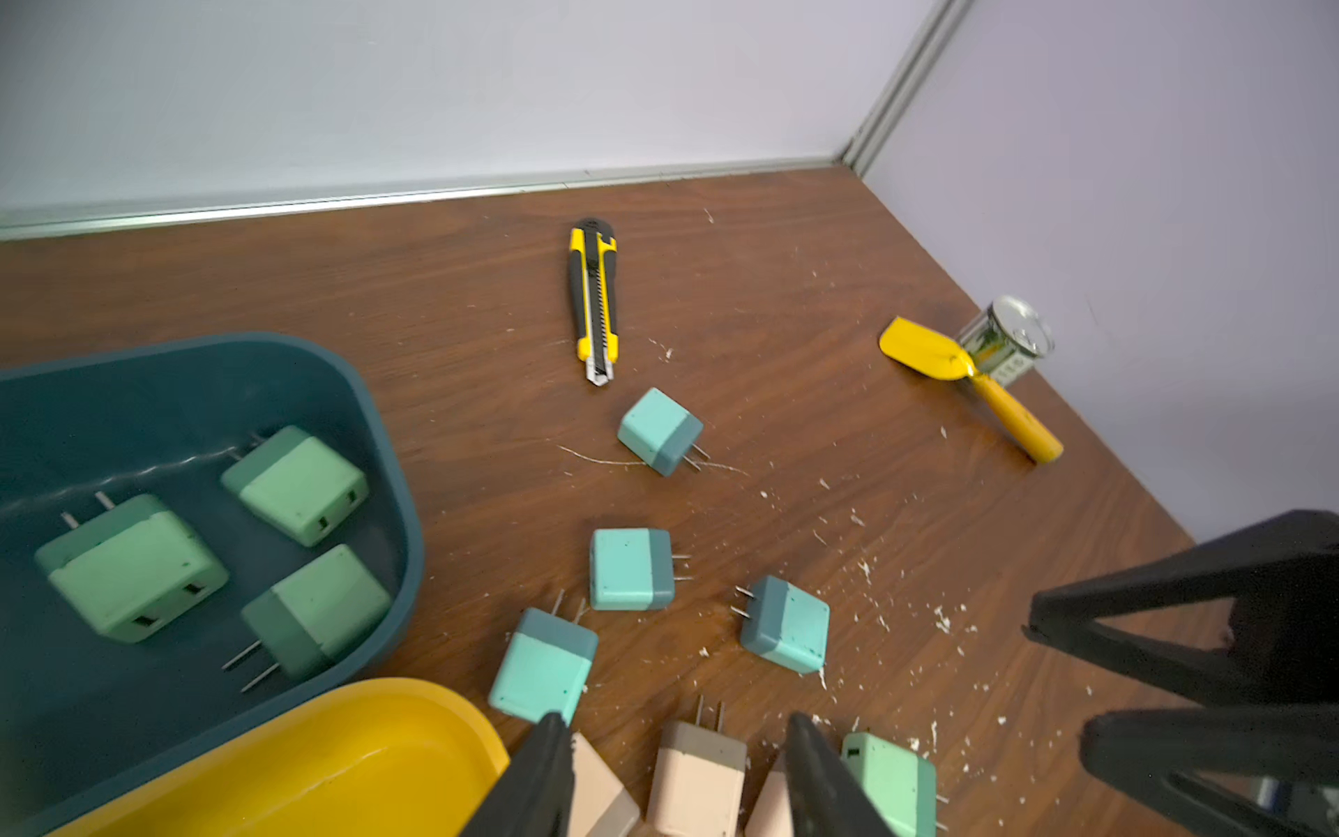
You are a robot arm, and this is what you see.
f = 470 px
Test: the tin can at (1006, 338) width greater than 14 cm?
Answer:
No
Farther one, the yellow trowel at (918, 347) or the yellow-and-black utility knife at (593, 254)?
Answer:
The yellow trowel
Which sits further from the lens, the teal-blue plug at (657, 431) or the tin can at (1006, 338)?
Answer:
The tin can
